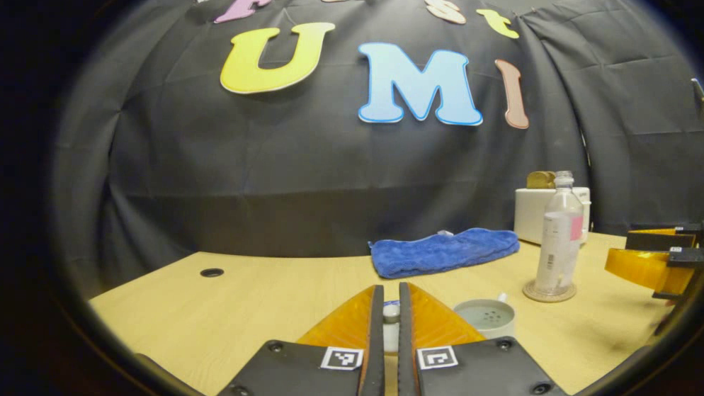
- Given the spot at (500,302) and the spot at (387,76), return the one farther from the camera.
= spot at (387,76)
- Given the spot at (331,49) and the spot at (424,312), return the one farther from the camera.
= spot at (331,49)
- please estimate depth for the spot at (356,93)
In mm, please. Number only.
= 553
